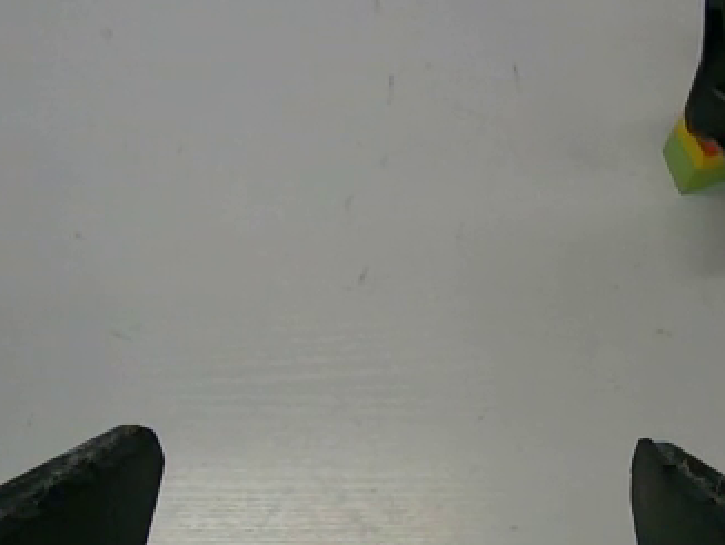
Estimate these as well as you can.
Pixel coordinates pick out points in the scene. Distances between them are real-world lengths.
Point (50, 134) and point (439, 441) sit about 10 inches from each other.
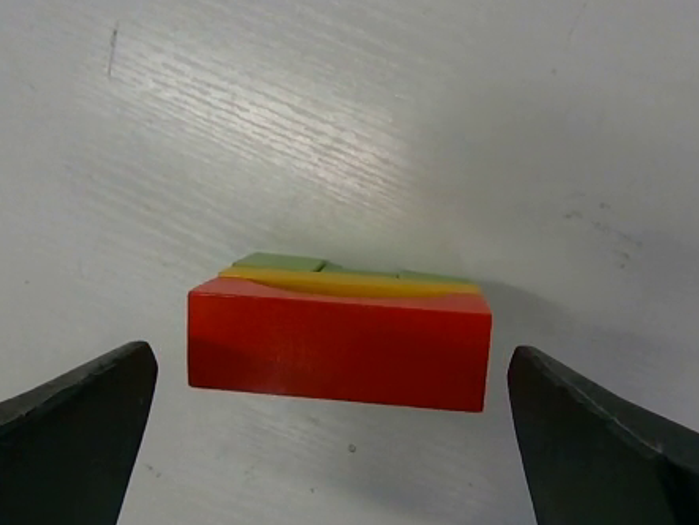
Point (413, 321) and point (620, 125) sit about 4 inches from each other.
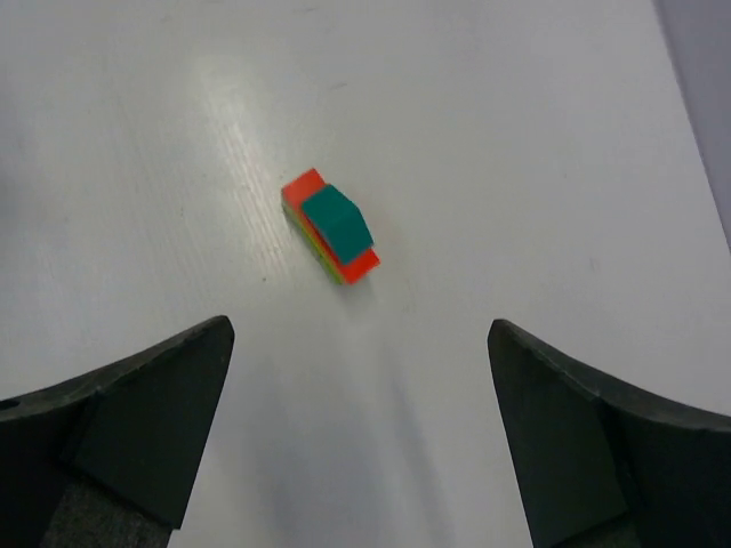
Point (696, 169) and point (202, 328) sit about 18 inches from each other.
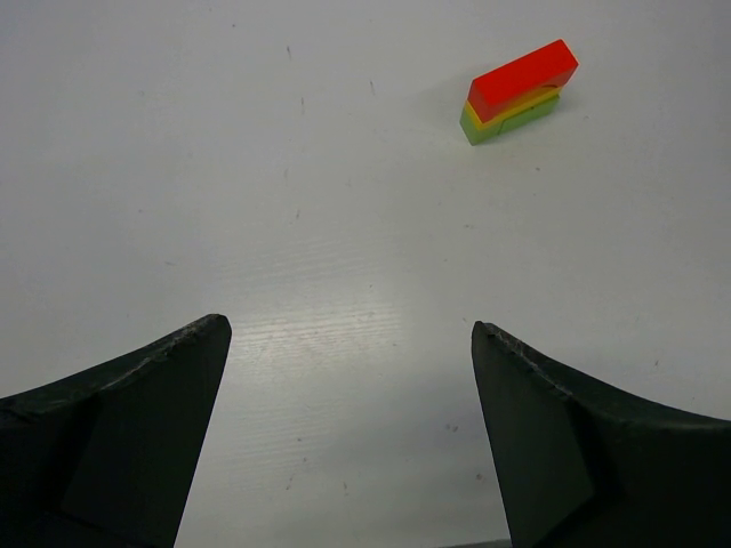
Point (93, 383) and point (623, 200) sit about 16 inches from each other.
